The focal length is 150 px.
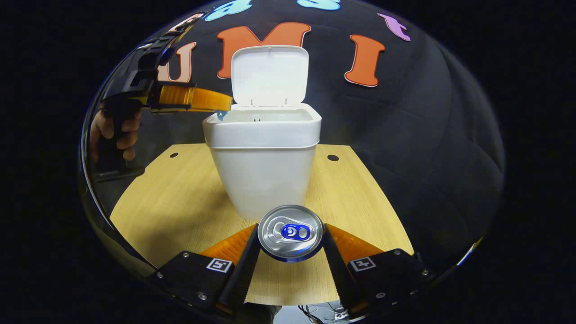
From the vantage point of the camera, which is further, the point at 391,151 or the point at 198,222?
the point at 391,151

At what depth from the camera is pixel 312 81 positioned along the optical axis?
0.440m

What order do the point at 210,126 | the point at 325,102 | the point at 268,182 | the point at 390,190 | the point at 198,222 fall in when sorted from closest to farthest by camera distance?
the point at 210,126 < the point at 268,182 < the point at 198,222 < the point at 325,102 < the point at 390,190

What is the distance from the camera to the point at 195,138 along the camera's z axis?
0.647 metres

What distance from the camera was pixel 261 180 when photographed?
0.228m

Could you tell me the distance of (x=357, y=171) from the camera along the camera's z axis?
518mm

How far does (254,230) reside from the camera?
127mm

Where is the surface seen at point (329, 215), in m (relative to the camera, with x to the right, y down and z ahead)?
(0.107, 0.151, 0.354)

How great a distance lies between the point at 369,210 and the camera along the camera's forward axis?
0.360 metres

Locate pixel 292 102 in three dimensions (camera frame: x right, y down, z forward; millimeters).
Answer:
(9, -180, 329)

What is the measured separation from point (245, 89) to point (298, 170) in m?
0.266

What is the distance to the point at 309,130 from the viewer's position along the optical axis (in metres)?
0.175

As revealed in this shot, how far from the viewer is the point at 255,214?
12.12 inches

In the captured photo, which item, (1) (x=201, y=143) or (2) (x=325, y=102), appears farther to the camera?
(1) (x=201, y=143)

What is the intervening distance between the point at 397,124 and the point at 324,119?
13.77 inches

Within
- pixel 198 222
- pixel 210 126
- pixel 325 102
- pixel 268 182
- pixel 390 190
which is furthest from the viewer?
pixel 390 190

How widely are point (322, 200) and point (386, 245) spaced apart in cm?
24.6

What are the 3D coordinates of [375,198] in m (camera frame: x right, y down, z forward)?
(0.286, 0.122, 0.401)

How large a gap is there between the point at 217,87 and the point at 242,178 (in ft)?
1.556

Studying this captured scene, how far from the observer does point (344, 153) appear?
627 mm

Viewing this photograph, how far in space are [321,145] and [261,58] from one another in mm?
524

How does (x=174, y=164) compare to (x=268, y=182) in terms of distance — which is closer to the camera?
(x=268, y=182)

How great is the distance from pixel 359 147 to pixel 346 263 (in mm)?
716
